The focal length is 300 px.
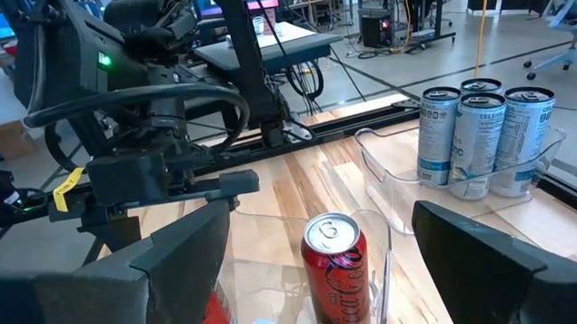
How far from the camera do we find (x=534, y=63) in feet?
10.326

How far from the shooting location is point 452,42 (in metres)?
4.356

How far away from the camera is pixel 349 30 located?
5262 millimetres

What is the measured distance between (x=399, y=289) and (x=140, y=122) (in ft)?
1.119

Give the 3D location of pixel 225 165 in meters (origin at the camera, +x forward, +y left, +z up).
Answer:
(0.697, 0.148, -0.009)

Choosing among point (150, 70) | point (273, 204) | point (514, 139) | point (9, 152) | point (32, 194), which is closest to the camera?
point (150, 70)

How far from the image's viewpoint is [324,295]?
0.931ft

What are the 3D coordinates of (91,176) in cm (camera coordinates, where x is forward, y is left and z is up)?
(21.3, 14.3, -1.1)

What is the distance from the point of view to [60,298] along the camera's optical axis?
3.9 cm

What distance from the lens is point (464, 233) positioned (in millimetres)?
77

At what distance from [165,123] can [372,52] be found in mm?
4880

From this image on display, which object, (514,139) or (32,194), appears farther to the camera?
(32,194)

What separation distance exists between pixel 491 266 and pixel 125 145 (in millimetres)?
248

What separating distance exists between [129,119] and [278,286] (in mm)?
278

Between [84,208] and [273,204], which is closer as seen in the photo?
[84,208]

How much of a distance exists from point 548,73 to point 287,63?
10.903ft

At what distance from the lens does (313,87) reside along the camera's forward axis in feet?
5.404

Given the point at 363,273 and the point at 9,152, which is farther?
the point at 9,152

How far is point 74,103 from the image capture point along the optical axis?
18.8 centimetres

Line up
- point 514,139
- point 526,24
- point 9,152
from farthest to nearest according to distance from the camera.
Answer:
point 526,24 → point 9,152 → point 514,139

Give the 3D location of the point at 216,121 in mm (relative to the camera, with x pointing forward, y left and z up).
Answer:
(1061, 257, 147)

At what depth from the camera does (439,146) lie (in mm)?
461

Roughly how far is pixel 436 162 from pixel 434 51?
4380 millimetres
